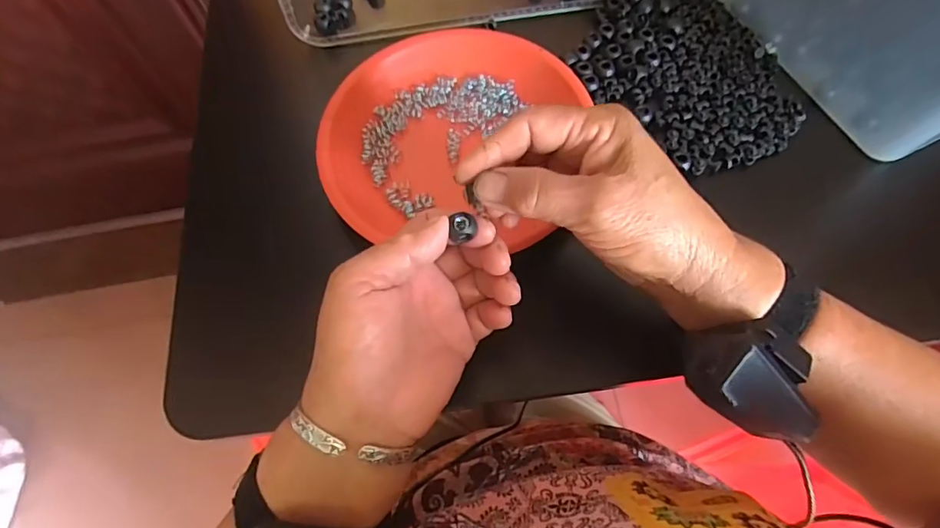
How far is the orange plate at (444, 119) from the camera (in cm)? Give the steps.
Endpoints: (341, 218), (541, 46)
Actual size ~ 19.3 cm
Size in pixels = sqrt((541 - 341)**2 + (218 - 46)**2) = 264 px
Focal length ~ 510 px
Depth = focal length * actual size / size in pixels = 510 * 19.3 / 264 = 37.3 cm
